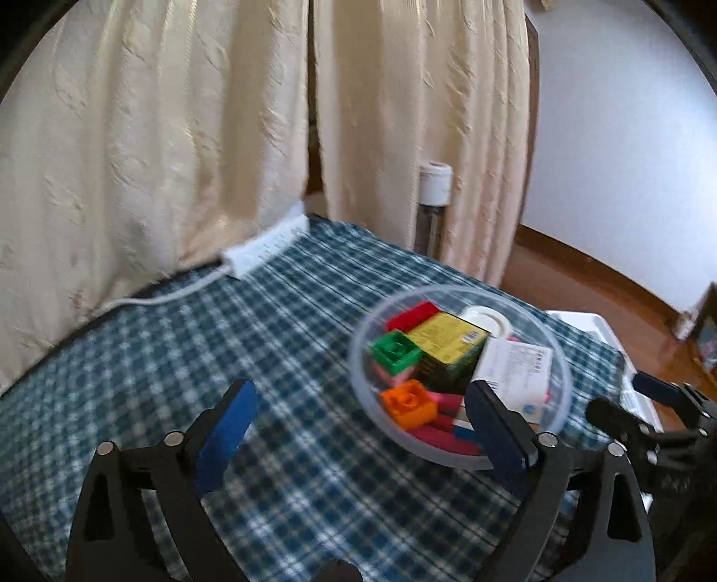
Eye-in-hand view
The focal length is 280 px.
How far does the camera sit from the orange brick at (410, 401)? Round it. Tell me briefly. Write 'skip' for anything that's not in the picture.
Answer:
Depth: 8 inches.
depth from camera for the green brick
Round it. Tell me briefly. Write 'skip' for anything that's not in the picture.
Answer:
About 10 inches from the camera.
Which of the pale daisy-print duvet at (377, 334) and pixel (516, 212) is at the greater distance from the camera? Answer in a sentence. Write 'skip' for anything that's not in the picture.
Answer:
skip
